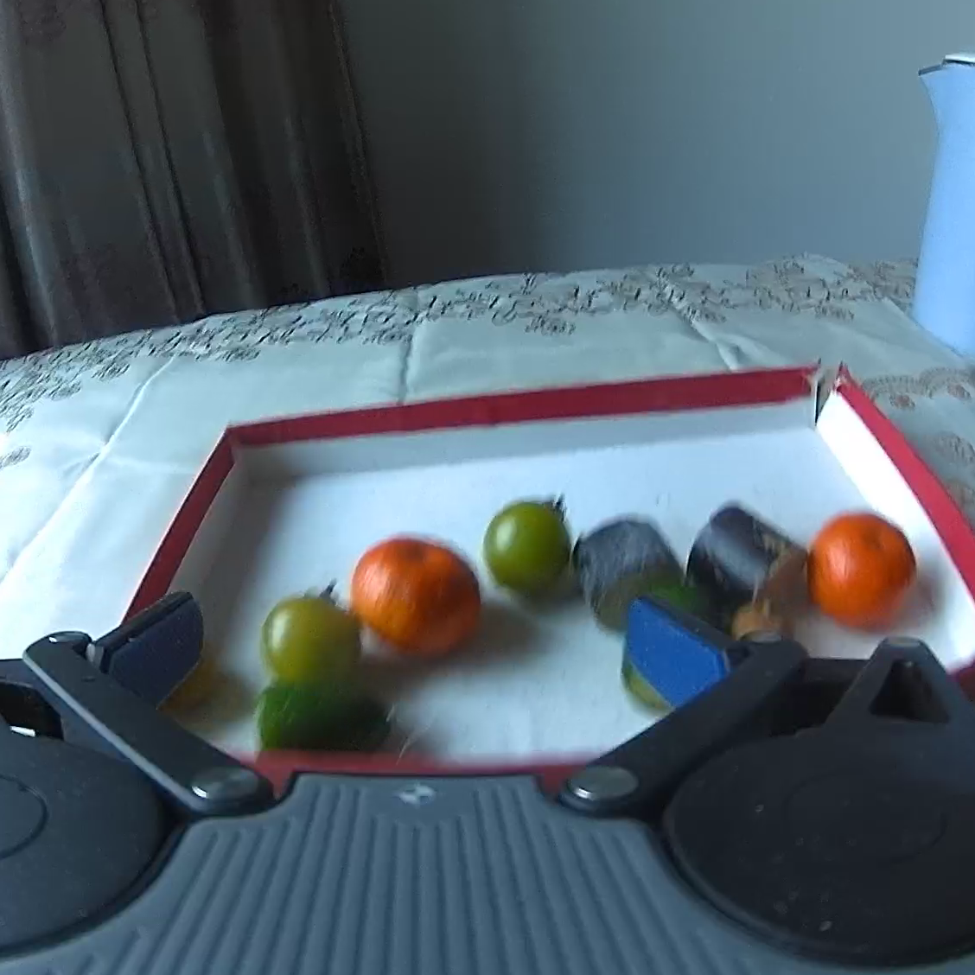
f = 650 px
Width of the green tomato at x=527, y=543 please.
My estimate is 32 mm.
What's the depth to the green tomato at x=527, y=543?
228 mm, roughly.
